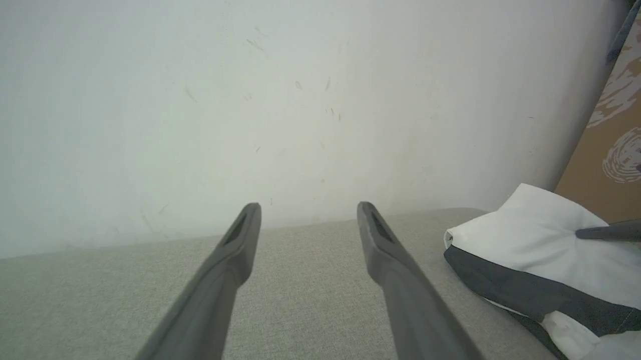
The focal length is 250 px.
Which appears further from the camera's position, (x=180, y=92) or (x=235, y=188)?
(x=235, y=188)

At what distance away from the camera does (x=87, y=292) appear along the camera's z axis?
0.965 ft

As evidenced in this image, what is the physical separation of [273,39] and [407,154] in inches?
16.42

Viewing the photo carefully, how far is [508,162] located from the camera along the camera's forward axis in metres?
0.776

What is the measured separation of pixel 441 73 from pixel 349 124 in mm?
256

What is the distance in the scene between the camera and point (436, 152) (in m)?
0.668

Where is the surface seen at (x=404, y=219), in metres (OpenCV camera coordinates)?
(0.173, 0.096, 0.502)

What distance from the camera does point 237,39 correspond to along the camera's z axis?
1.401ft

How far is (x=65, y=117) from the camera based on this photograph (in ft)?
1.278

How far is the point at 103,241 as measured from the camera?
0.485 metres

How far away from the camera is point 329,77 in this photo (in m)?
0.502

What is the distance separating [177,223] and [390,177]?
20.35 inches

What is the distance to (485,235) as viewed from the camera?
1.156 ft

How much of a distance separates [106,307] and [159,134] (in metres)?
0.288

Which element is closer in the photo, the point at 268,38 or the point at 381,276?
the point at 381,276

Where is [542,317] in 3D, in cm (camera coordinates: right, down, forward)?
(25.2, 16.5, 26.6)

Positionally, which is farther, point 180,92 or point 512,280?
point 180,92
